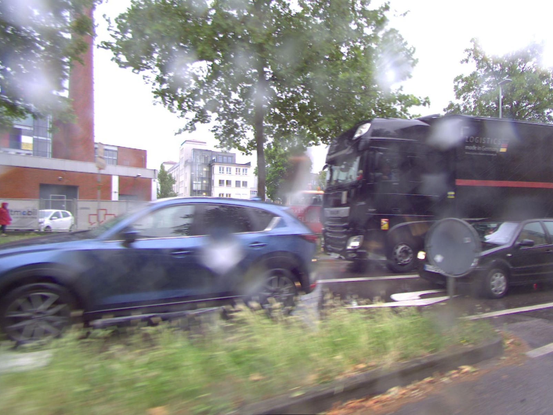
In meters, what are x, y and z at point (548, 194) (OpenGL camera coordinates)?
(7.98, 0.36, -9.58)

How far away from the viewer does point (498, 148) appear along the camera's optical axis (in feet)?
30.1

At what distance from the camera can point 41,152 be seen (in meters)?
26.3

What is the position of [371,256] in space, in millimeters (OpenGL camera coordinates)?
(2280, -1141, -8077)

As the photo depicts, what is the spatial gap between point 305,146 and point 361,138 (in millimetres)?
8044

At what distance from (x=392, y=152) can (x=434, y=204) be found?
210cm

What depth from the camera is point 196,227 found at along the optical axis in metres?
4.35

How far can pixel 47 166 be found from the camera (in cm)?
2664

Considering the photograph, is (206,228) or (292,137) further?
(292,137)

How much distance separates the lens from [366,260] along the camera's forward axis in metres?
9.47

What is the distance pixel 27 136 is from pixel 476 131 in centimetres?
5390

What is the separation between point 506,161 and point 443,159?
1738mm

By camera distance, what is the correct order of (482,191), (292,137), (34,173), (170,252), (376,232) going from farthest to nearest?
(34,173) → (292,137) → (482,191) → (376,232) → (170,252)

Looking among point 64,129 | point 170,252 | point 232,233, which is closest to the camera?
point 170,252

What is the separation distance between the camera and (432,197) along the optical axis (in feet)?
28.7

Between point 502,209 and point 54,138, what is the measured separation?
6380cm

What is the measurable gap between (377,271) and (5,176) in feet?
90.2

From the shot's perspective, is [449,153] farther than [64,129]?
No

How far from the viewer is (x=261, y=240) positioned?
15.0ft

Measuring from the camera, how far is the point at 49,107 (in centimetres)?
1611

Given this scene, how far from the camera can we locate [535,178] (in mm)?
9508

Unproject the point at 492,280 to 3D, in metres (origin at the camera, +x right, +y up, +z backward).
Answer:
(3.79, -1.24, -5.75)

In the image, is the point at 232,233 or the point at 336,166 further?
the point at 336,166
